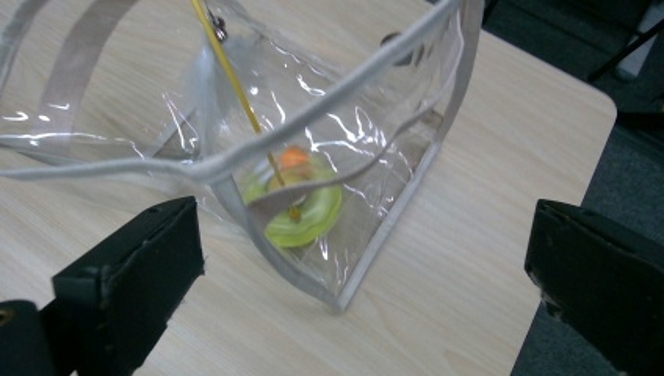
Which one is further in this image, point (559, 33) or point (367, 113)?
point (559, 33)

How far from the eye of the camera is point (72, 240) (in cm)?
31.6

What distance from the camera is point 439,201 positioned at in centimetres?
34.2

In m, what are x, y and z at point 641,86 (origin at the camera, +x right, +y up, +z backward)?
(1.059, 0.348, -1.151)

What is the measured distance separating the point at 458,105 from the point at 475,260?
0.483ft

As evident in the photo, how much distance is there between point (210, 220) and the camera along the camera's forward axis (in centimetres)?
32.6

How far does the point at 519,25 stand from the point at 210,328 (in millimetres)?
1394

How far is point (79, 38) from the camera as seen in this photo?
1.246 ft

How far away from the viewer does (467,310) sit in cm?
31.0

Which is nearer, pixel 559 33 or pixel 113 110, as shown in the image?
pixel 113 110

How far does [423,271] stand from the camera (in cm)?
31.9

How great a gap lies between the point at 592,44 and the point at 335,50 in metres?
1.270

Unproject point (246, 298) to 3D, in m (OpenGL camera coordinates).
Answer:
(-0.076, -0.098, -0.305)

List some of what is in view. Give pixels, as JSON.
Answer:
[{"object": "yellow-green ring toy", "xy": [303, 213]}]

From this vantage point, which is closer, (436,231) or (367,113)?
(436,231)

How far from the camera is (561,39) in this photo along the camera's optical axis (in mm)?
1196

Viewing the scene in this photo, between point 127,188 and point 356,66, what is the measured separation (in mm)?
275

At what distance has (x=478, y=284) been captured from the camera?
317mm
